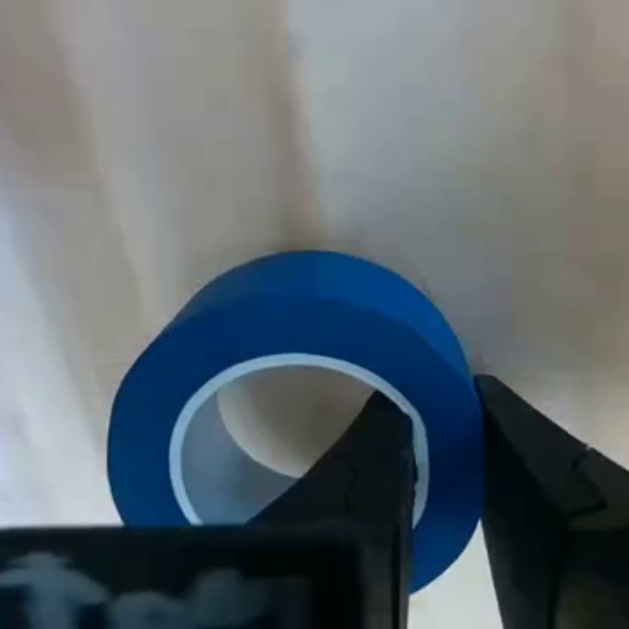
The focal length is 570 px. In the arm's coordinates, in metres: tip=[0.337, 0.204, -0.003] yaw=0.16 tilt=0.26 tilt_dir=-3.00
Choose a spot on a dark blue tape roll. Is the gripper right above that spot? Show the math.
Dark blue tape roll: pixel (299, 357)
Spot straight below the gripper: (452, 411)
Gap right in the picture ≈ -0.019 m
Gap up in the picture ≈ 0.019 m
Picture right, in the arm's axes = (cos(yaw), sin(yaw)) = (cos(0.16), sin(0.16)) = (0.987, 0.159)
Picture up, in the arm's axes = (-sin(yaw), cos(yaw)) = (-0.159, 0.987)
Move = gap right × picture right + gap up × picture up = -0.019 × (0.987, 0.159) + 0.019 × (-0.159, 0.987) = (-0.022, 0.016) m
Goal = tip + move = (0.337, 0.204) + (-0.022, 0.016) = (0.315, 0.220) m
Length of the move = √((-0.022)² + 0.016²) = 0.027 m
Lined up (within 0.02 m)? 0.027 ≥ 0.02, so no
